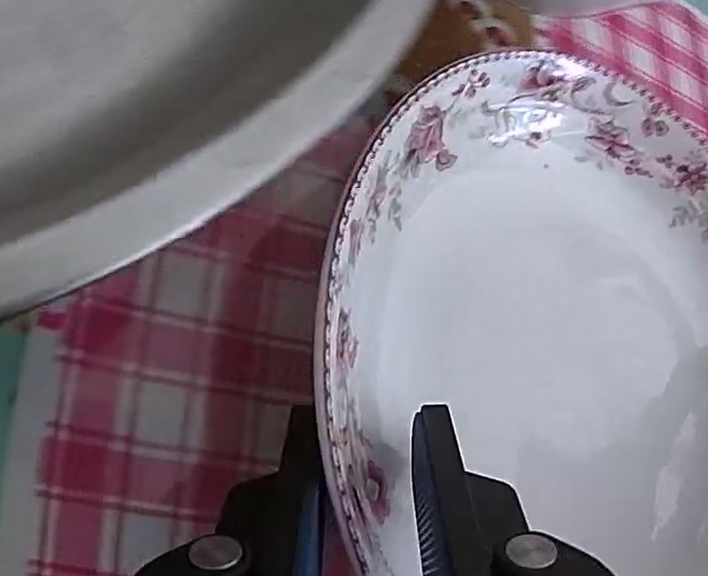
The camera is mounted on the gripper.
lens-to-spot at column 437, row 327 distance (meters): 0.15
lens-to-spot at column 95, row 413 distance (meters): 0.12
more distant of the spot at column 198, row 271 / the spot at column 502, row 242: spot at column 502, row 242
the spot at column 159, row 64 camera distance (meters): 0.11
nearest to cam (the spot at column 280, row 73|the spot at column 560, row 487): spot at column 280, row 73
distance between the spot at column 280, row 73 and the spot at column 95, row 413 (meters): 0.07
